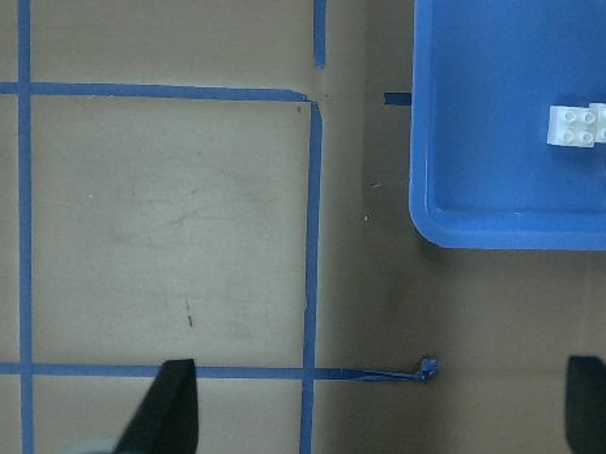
Prompt: in gripper-cam coordinates, is the white block at 571,124 an up move or a down move?
Response: up

Prompt: Sideways move to line up with the tray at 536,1, please. [meters] Number only. Count left as positive.
Response: -0.150

Prompt: Where does the white block at 571,124 sit, left or right, with respect to the gripper?
Response: right

Prompt: How far forward, along the gripper's axis, is the white block at 571,124 from the tips of the jaws, in meters? Number only.
Response: 0.341

